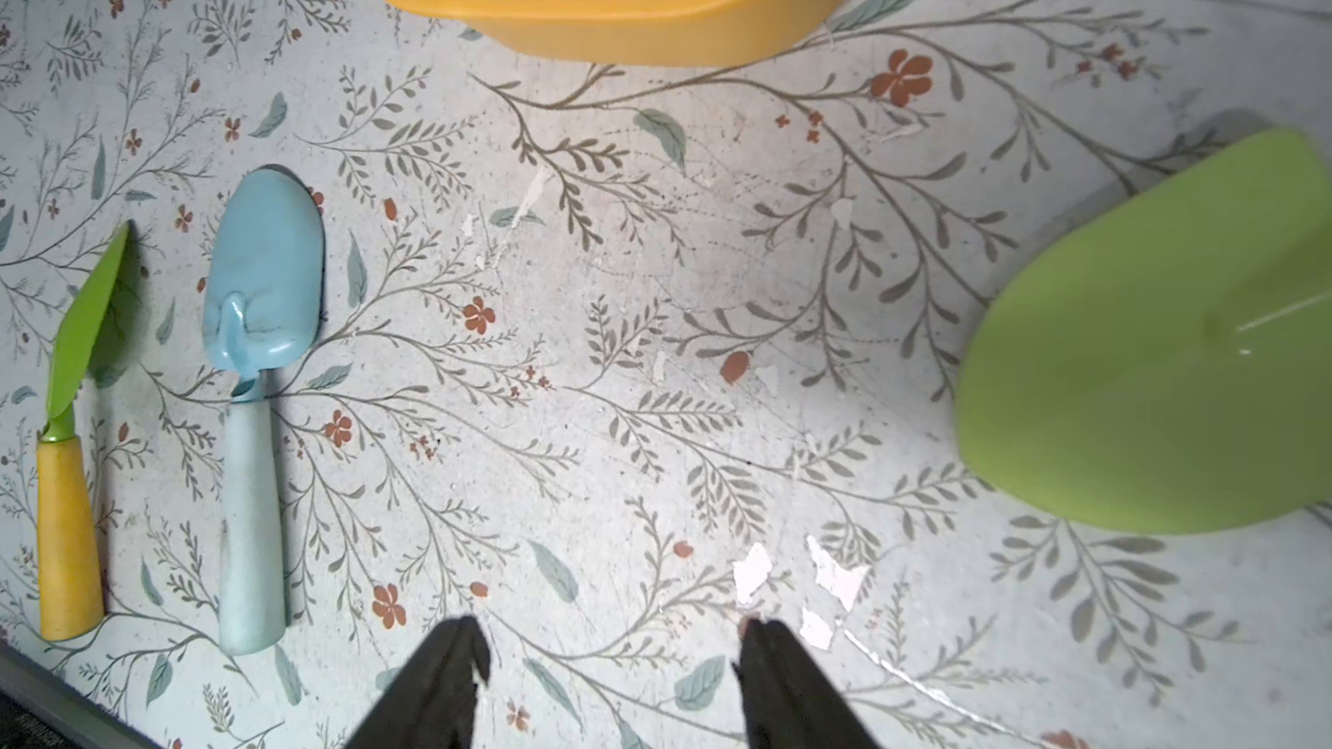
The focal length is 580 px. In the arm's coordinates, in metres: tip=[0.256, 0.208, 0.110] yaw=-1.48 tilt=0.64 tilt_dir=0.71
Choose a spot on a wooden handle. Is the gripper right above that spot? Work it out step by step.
Wooden handle: at (71, 546)
Going straight down, the gripper lands at: (745, 501)
Offset right in the image ≈ -0.353 m
Offset up in the image ≈ -0.053 m
Image right, in the arm's axes = (cos(yaw), sin(yaw)) = (cos(-1.48), sin(-1.48)) = (0.091, -0.996)
Image up, in the arm's axes = (-sin(yaw), cos(yaw)) = (0.996, 0.091)
Move = offset right * image right + offset up * image up = -0.353 * (0.091, -0.996) + (-0.053) * (0.996, 0.091) = (-0.085, 0.347) m
Goal = tip + move = (0.256, 0.208) + (-0.085, 0.347) = (0.171, 0.555) m
Length of the move = sqrt((-0.085)^2 + 0.347^2) = 0.357 m
Lined up (within 0.02 m)? 0.357 >= 0.02, so no
